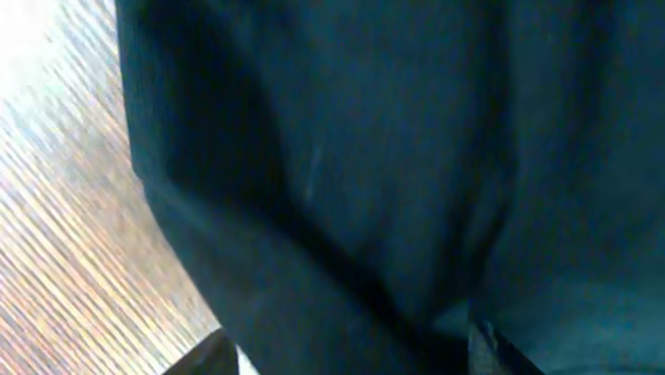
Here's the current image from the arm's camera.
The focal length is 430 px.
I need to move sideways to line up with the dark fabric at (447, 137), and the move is 2.4 cm to the right.
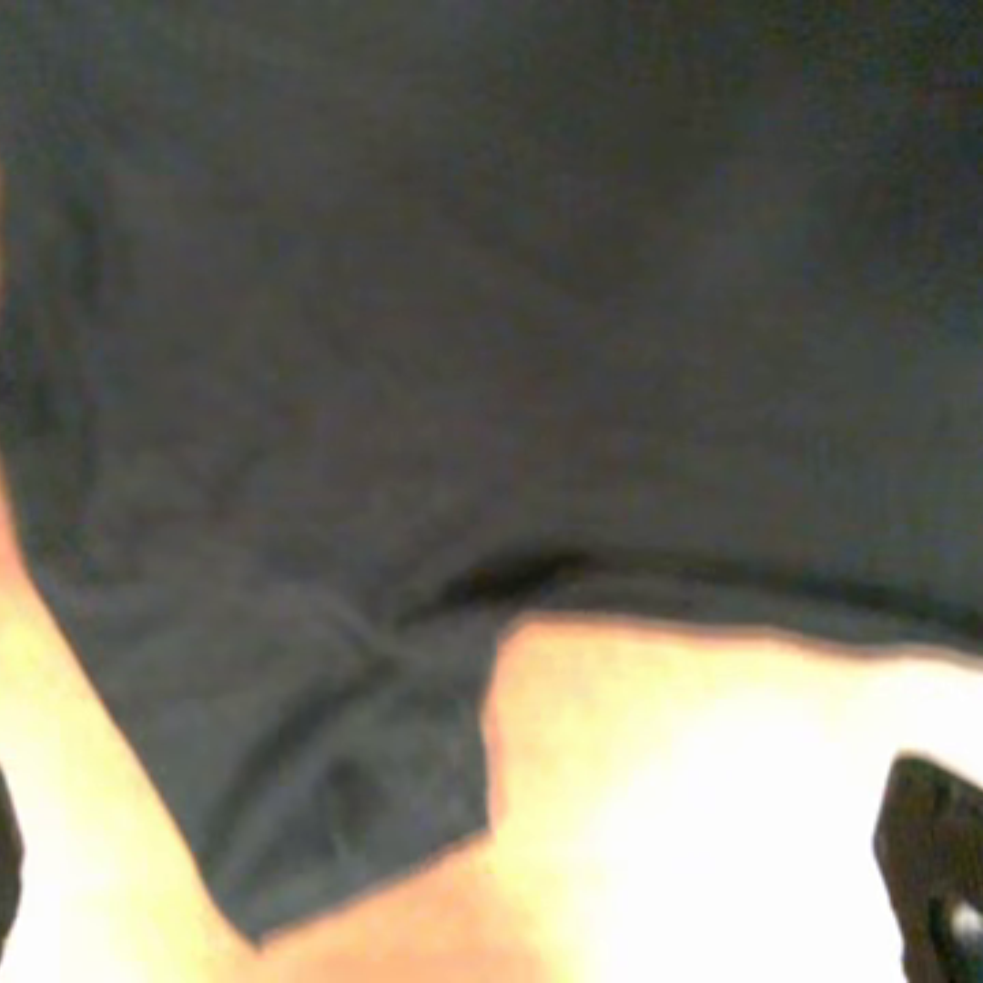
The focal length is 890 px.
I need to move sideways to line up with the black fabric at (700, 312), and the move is 10.3 cm to the right.
